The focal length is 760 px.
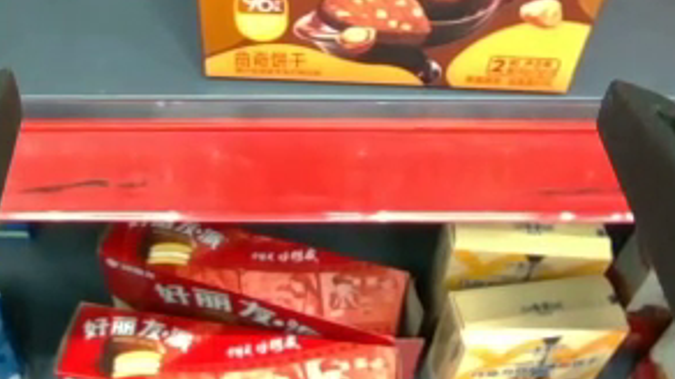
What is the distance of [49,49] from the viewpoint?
0.293 m

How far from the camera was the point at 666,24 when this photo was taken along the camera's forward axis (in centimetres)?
31.4

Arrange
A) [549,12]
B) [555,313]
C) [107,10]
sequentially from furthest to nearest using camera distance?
1. [555,313]
2. [107,10]
3. [549,12]

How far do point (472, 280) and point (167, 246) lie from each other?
0.748ft

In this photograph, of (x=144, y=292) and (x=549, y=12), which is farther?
(x=144, y=292)

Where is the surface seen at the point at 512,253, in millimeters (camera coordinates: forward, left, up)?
(560, -122, -44)

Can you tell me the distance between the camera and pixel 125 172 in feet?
0.930

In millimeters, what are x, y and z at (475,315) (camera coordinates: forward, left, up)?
(552, -94, -87)

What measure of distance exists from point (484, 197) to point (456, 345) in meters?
0.287

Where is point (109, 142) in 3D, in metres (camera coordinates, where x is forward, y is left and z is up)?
(0.275, 0.085, 0.018)

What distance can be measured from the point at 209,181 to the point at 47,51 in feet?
0.280

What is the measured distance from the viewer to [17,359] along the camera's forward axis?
1.957 ft

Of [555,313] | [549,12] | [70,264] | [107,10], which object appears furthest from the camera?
[70,264]

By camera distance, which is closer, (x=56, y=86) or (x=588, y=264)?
(x=56, y=86)

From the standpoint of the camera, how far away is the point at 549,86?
0.282 meters

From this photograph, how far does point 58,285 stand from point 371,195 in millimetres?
459

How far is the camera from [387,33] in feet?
0.854

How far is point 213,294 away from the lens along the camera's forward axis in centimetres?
56.0

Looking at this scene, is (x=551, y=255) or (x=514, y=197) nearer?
(x=514, y=197)

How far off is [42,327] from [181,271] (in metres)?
0.171

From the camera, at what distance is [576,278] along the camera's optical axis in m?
0.581

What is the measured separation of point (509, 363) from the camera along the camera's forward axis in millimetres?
573

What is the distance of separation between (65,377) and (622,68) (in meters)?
0.414
